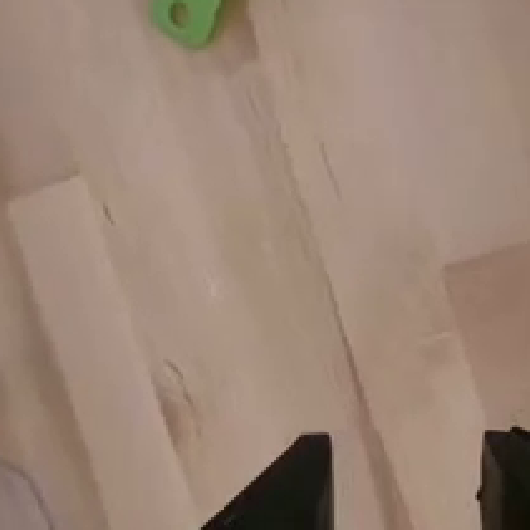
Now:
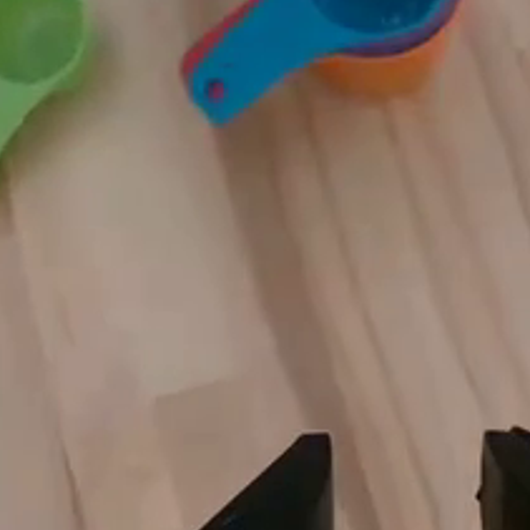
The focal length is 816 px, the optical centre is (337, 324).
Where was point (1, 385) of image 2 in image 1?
[261, 249]
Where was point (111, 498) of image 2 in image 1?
[399, 378]
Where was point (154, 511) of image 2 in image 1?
[449, 392]
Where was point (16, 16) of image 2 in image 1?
out of view
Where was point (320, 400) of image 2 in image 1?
out of view
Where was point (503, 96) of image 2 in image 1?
out of view
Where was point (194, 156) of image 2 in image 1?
out of view
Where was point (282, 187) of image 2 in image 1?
out of view
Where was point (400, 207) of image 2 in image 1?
out of view
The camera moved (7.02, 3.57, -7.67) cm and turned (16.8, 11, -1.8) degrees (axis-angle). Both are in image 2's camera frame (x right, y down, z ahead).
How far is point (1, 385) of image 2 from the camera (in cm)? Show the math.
Match in image 1: (261, 249)
Lens distortion: small
With the camera's turn undone = (261, 249) rotated by (-16.8, -11, 1.8) degrees = (93, 488)
Parallax in y = 488 - 385 = 103 px
Pixels from centre = 488 - 324 = 164 px
Depth = (focal length * move down - pixels from centre * move ahead) / parallax = (816 * 3.57 - 164 * (-7.67)) / 103 = (2913.12 - (-1257.88)) / 103 = 4171 / 103 = 40.5 cm
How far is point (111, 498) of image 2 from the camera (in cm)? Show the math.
Match in image 1: (399, 378)
Lens distortion: small
With the camera's turn undone = (399, 378) rotated by (-16.8, -11, 1.8) degrees = (234, 632)
Parallax in y = 632 - 498 = 134 px
Pixels from centre = 632 - 324 = 308 px
Depth = (focal length * move down - pixels from centre * move ahead) / parallax = (816 * 3.57 - 308 * (-7.67)) / 134 = (2913.12 - (-2362.36)) / 134 = 5275.48 / 134 = 39.4 cm
